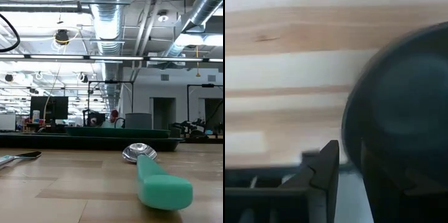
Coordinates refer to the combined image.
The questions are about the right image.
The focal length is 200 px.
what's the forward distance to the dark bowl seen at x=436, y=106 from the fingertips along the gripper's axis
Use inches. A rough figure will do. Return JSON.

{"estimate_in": 4}

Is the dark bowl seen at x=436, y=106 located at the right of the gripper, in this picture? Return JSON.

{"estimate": true}

